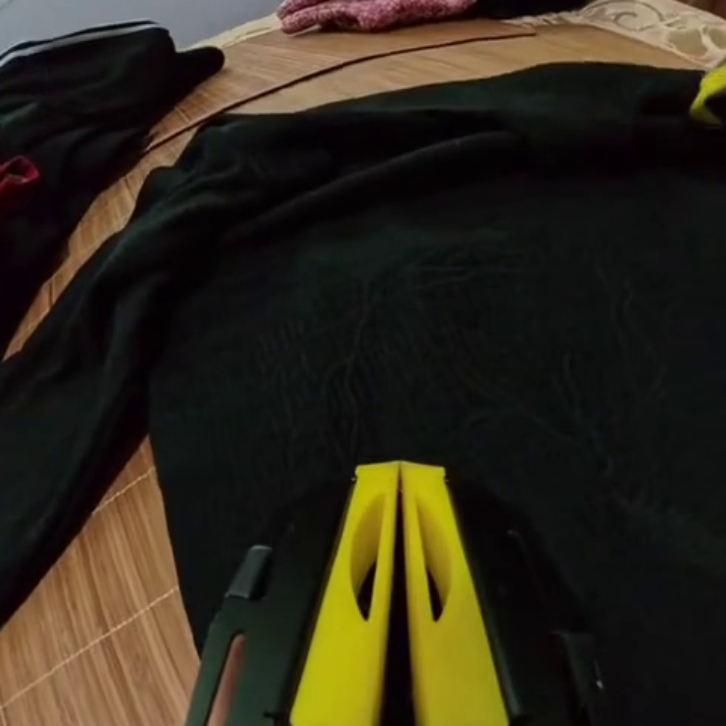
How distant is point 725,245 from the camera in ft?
0.772

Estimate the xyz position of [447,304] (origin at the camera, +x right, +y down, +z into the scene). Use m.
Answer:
(0.047, -0.034, 0.239)

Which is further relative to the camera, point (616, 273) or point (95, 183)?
point (95, 183)

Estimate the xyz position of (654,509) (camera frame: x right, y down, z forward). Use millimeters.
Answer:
(128, 57, 150)

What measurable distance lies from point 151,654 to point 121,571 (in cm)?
5.1

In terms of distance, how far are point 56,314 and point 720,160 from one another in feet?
1.900

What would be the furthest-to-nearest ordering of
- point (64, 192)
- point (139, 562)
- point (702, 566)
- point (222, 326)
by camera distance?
1. point (64, 192)
2. point (222, 326)
3. point (139, 562)
4. point (702, 566)

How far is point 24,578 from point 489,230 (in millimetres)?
373

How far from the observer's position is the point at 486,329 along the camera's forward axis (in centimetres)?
22.3

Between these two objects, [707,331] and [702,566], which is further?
[707,331]

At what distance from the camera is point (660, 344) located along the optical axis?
0.199 meters

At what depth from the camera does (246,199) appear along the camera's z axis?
0.308m

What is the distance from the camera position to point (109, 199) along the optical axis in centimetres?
49.7

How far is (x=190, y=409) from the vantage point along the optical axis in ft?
0.742

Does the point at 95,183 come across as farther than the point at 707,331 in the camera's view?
Yes

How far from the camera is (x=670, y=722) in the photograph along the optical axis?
0.095 metres

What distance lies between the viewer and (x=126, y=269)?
28.1 cm

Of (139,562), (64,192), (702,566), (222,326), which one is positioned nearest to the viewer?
(702,566)

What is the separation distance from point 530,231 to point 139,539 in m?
0.300

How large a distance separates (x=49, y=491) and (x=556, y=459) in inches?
11.49

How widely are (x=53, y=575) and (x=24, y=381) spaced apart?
0.570 feet

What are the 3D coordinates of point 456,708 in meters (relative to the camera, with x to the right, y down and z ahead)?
(0.015, 0.054, 0.051)

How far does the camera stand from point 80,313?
11.08 inches
